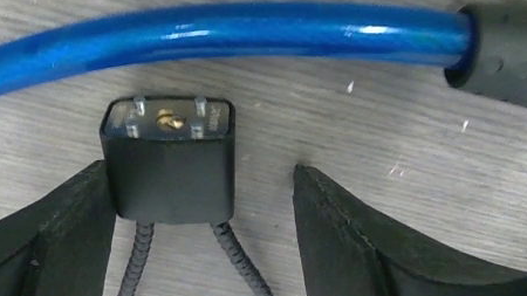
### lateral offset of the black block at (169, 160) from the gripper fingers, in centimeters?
Left by 0.8 centimetres

